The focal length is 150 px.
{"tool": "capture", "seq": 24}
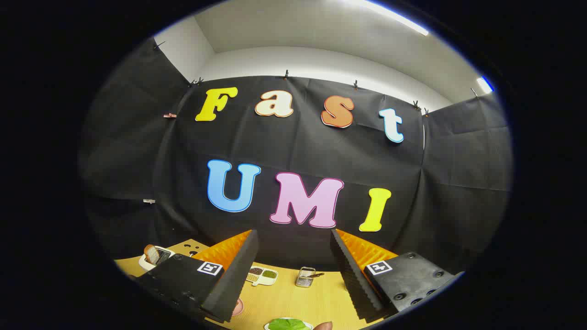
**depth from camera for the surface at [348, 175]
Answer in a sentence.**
The distance from the camera to the surface at [348, 175] comes out to 77.5 cm.

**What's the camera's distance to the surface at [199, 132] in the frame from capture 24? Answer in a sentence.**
Looking through the camera, the surface at [199, 132] in the frame from capture 24 is about 81.4 cm away.

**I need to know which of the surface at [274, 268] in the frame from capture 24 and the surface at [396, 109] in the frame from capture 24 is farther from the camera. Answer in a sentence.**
Of the two, the surface at [274, 268] in the frame from capture 24 and the surface at [396, 109] in the frame from capture 24, the farther is the surface at [396, 109] in the frame from capture 24.

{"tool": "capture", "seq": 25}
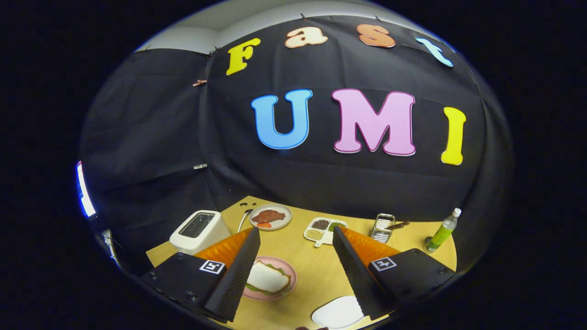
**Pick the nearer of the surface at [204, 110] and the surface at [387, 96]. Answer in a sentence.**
Of the two, the surface at [204, 110] and the surface at [387, 96], the one nearest the camera is the surface at [387, 96].

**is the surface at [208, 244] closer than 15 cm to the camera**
No

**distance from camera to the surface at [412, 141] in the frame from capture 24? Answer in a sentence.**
In camera coordinates, the surface at [412, 141] in the frame from capture 24 has a depth of 82.5 cm.

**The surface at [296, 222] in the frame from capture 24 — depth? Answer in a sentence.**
The camera depth at the surface at [296, 222] in the frame from capture 24 is 73.0 cm.

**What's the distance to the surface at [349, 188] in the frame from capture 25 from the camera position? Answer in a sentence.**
Seen from the camera, the surface at [349, 188] in the frame from capture 25 lies at a depth of 62.3 cm.

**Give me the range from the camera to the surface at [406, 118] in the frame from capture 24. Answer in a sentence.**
The camera is separated from the surface at [406, 118] in the frame from capture 24 by 86.8 cm.

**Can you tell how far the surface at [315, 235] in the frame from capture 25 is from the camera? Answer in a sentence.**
The camera sees the surface at [315, 235] in the frame from capture 25 at a depth of 50.9 cm.

